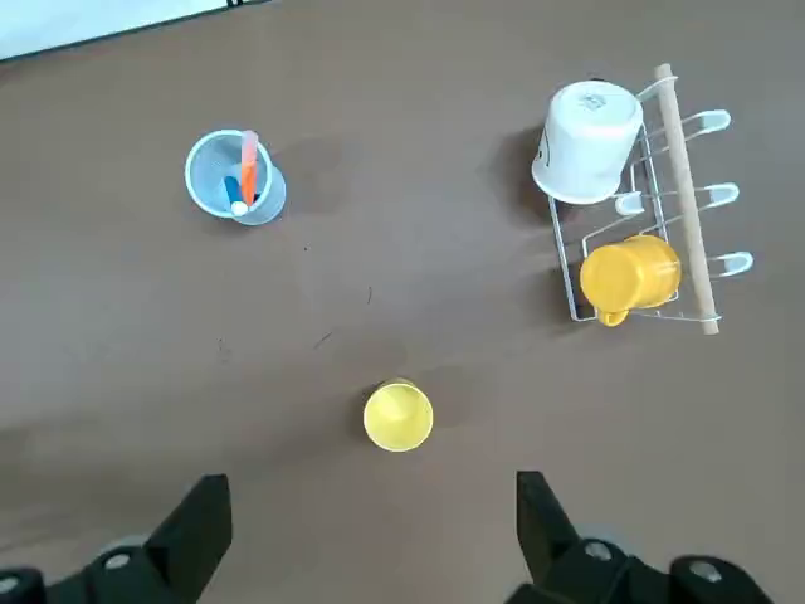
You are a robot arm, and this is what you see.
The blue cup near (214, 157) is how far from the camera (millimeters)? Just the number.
528
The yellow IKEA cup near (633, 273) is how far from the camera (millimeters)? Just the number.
445
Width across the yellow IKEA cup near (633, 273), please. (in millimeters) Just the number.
92
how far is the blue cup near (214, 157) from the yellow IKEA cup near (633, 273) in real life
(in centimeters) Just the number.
44.5
